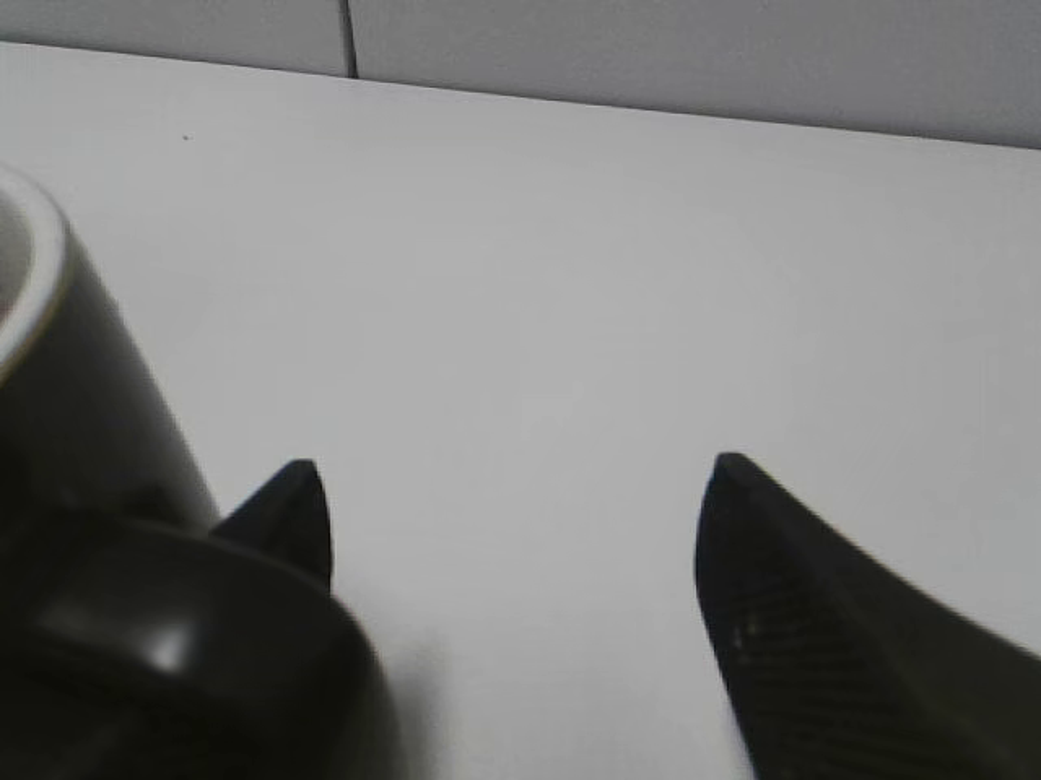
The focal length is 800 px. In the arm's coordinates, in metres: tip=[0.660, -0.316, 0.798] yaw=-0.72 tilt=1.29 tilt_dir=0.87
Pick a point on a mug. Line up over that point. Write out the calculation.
Mug: pixel (59, 454)
Where the gripper would land: (521, 632)
Error right in the image ≈ -0.041 m
Error up in the image ≈ -0.025 m, after correcting for the viewing angle (in raw pixels, the point is above the landing spot)
Image right, in the arm's axes = (cos(yaw), sin(yaw)) = (cos(-0.72), sin(-0.72)) = (0.752, -0.659)
Image up, in the arm's axes = (-sin(yaw), cos(yaw)) = (0.659, 0.752)
Move = error right * image right + error up * image up = -0.041 * (0.752, -0.659) + (-0.025) * (0.659, 0.752) = (-0.047, 0.008) m
Target = tip + move = (0.660, -0.316) + (-0.047, 0.008) = (0.613, -0.308) m
Length of the move = sqrt((-0.047)^2 + 0.008^2) = 0.048 m
Lined up before moving (within 0.02 m)? 0.048 >= 0.02, so no
